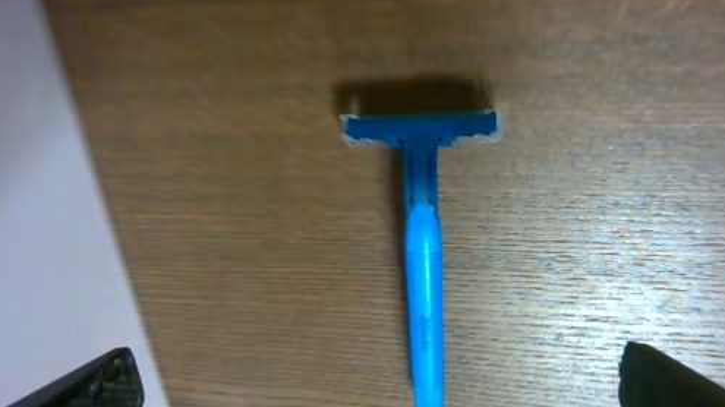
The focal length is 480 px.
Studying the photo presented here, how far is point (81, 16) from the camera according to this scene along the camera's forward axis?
0.139m

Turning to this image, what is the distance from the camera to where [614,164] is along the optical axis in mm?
134

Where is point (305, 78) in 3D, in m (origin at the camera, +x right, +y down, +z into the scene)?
(-0.016, -0.036, 0.137)

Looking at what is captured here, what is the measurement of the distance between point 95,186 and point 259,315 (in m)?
0.072

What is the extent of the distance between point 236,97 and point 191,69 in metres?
0.015

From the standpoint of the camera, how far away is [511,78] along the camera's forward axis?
0.128 metres

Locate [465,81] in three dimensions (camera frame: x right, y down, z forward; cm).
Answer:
(2.8, -3.4, 13.1)

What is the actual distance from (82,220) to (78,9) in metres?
0.065

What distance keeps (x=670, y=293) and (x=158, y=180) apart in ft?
0.557

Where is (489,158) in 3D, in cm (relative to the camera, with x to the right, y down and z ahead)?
(3.7, -1.3, 13.9)

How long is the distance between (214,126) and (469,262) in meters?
0.092

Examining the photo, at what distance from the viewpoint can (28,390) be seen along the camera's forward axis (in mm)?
133

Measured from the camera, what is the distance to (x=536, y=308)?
0.158 m

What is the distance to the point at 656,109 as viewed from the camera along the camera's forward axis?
0.126 meters

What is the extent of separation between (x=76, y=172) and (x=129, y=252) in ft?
0.120

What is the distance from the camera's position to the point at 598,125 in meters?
0.130

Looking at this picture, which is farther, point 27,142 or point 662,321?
point 662,321

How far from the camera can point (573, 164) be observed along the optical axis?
0.445 ft

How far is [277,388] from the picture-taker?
0.633 ft

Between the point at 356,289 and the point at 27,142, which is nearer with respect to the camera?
the point at 27,142
